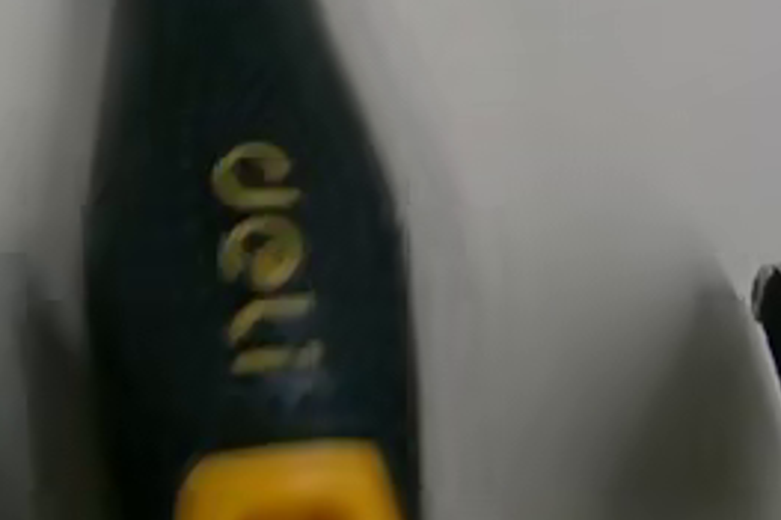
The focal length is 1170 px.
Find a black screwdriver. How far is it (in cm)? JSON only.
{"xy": [247, 295], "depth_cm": 8.3}
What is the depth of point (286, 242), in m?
0.085
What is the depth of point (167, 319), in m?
0.083
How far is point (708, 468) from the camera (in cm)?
10.1
